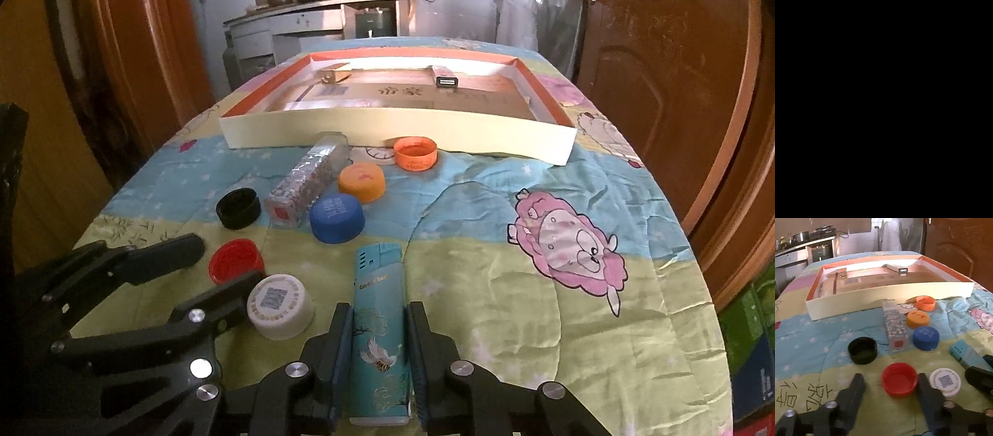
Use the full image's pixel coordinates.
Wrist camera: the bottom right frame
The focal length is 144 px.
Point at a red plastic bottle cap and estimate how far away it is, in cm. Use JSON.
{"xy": [899, 382], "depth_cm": 11.7}
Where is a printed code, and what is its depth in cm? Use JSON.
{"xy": [945, 382], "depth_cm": 11.1}
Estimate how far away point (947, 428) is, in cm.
6.1
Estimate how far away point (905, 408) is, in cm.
10.7
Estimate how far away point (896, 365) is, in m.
0.121
